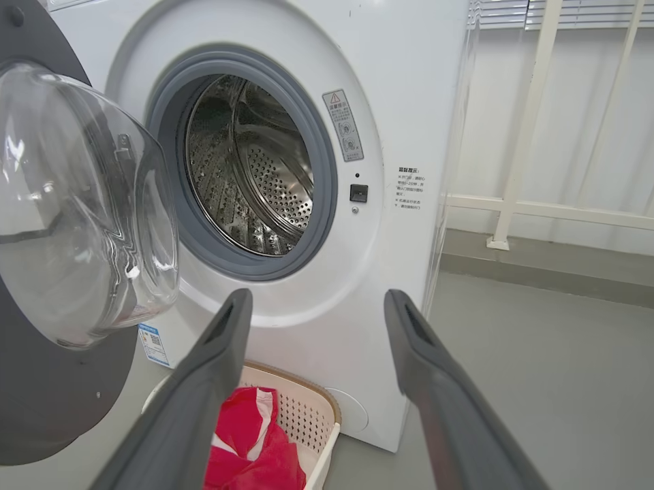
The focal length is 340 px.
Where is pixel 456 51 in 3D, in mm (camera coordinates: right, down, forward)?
(121, -183, 335)

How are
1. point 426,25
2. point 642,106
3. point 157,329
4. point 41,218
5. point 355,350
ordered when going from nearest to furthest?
1. point 41,218
2. point 426,25
3. point 355,350
4. point 157,329
5. point 642,106

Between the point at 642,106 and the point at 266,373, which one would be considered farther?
the point at 642,106

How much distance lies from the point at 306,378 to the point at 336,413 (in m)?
0.091

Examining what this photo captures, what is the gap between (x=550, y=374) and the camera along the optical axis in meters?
0.796

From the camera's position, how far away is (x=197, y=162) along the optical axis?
0.754 metres

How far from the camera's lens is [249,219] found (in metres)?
0.874

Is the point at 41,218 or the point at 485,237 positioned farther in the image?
the point at 485,237

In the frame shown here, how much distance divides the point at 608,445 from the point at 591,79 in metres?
1.100

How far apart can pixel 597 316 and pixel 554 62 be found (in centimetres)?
83.1

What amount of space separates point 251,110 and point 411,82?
570 mm

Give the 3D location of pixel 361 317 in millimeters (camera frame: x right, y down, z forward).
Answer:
(49, 106, 482)

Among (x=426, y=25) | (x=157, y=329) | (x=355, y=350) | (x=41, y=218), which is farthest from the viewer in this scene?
(x=157, y=329)

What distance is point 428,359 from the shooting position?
0.077 metres

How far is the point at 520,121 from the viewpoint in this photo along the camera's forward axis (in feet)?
4.098

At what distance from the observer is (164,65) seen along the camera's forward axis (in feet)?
1.566

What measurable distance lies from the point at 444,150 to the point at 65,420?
445mm

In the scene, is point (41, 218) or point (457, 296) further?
point (457, 296)

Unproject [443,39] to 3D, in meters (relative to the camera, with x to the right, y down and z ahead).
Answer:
(0.109, -0.194, 0.334)

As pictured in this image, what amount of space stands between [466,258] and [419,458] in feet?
2.629

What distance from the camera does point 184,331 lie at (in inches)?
26.11

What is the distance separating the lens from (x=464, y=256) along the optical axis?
123.6cm

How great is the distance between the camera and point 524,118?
1139 mm
